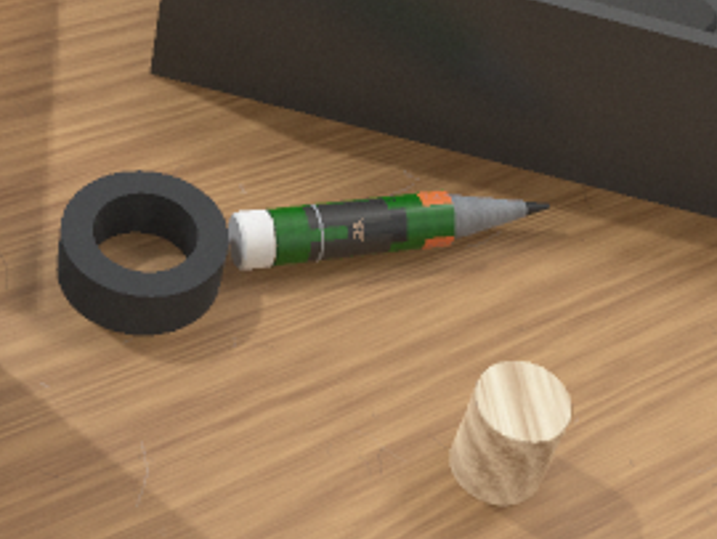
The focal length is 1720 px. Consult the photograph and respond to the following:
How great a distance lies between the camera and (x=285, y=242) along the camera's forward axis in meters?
0.55

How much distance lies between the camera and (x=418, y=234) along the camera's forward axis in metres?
0.56

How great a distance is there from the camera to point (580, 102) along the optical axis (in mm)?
581

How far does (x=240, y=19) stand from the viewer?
57.9cm

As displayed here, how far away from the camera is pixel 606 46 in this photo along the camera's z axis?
561 millimetres

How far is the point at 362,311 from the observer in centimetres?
55.3

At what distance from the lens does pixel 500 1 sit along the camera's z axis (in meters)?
0.56
